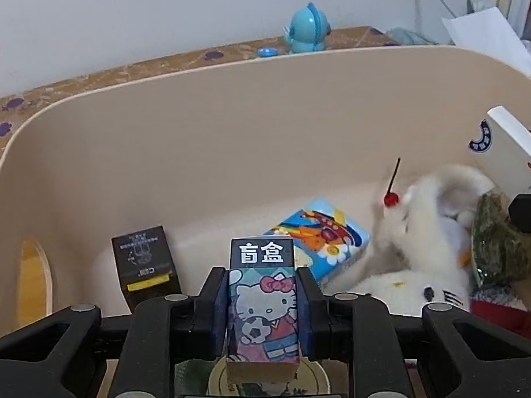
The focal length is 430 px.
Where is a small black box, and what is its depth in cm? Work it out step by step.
Position in the image: (142, 256)
Opposite edges: (118, 276), (172, 259)
Size in the image = √((172 − 118)² + (276 − 259)²) = 57 px
Physical size ≈ 3.1 cm
Distance = focal length × physical size / size in the image = 430 × 3.1 / 57 = 23.4 cm
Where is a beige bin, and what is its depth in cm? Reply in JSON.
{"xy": [213, 152], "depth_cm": 24.5}
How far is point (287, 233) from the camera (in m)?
0.255
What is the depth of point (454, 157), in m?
0.289
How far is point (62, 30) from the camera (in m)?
0.440
